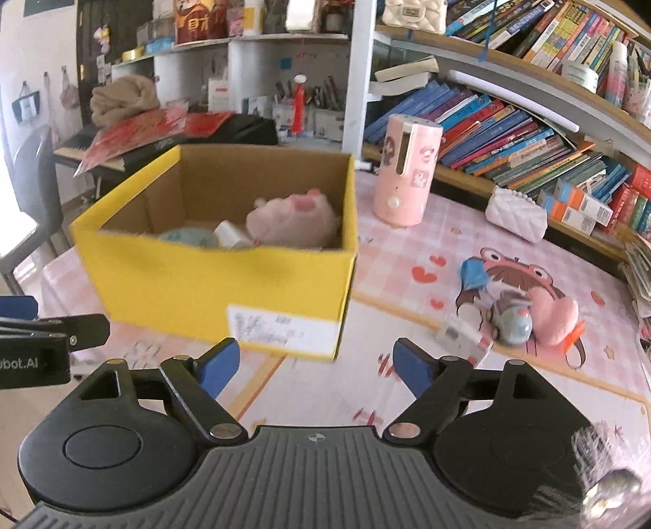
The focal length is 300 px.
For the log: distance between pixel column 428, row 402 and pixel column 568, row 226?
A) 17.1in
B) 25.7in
B
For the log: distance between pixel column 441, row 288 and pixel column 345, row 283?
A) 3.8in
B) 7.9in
B
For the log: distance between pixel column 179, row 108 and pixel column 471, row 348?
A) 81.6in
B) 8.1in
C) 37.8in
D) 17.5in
C
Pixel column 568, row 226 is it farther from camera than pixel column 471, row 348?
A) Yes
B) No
A
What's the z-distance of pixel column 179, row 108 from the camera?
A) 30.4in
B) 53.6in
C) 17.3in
A
